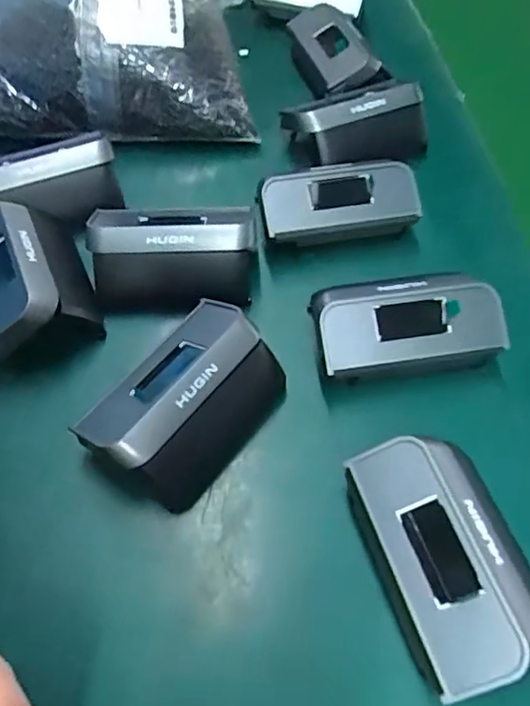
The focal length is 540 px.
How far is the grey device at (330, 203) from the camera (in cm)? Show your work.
Edge pixels: (261, 214), (418, 192)
Real span: about 7.7 cm
Span in pixels = sqrt((418 - 261)^2 + (214 - 192)^2) = 159 px
Depth = focal length * real span / span in pixels = 540 * 7.7 / 159 = 26.2 cm
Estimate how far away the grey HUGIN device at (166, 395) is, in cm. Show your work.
Edge pixels: (106, 466), (252, 323)
Real span: about 7.8 cm
Span in pixels = sqrt((252 - 106)^2 + (466 - 323)^2) = 204 px
Depth = focal length * real span / span in pixels = 540 * 7.8 / 204 = 20.6 cm
